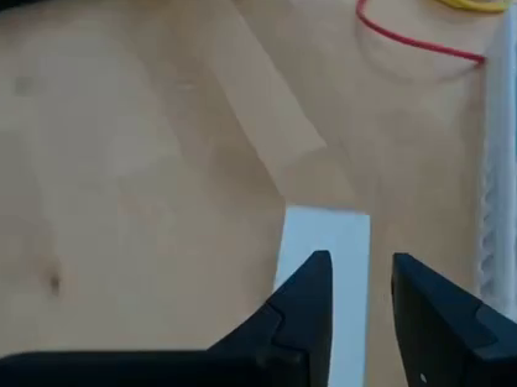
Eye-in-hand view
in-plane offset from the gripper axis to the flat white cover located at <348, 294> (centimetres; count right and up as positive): 0.5, -6.9
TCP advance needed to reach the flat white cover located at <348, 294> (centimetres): 9.2
